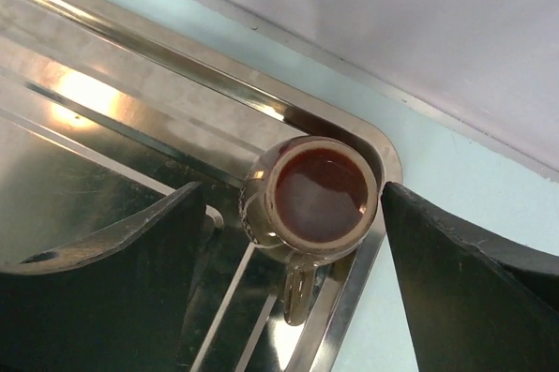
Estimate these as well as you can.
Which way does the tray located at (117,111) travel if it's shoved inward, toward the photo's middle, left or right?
right
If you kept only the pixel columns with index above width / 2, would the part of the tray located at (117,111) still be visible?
no
